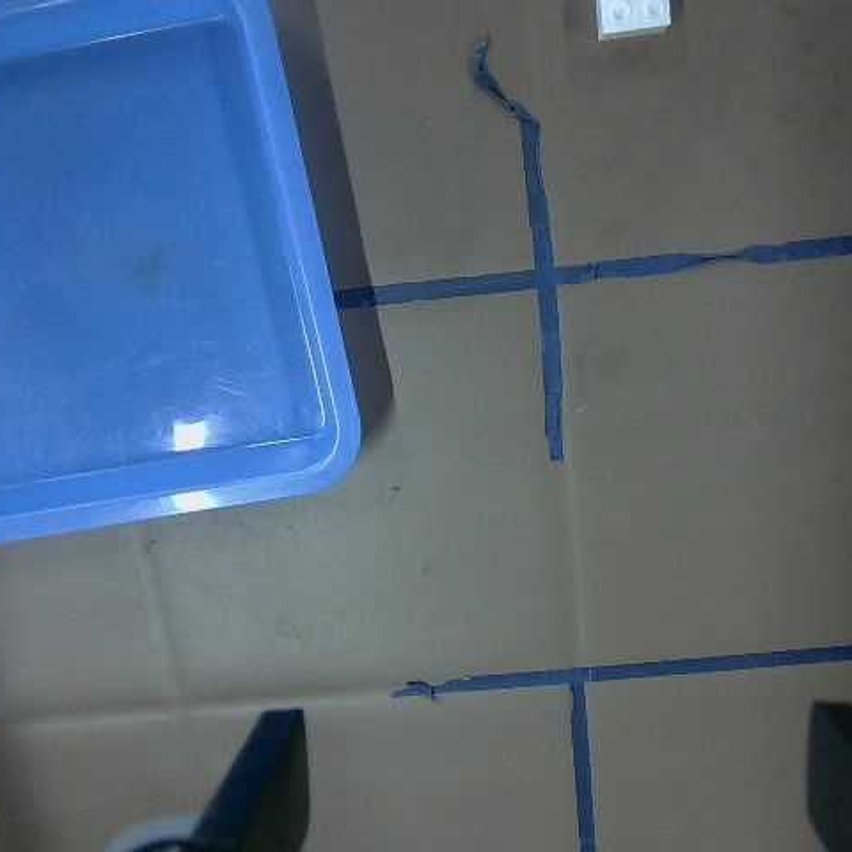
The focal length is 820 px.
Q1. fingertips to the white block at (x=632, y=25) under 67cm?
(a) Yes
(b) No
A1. a

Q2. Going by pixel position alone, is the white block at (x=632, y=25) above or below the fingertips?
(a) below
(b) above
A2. b

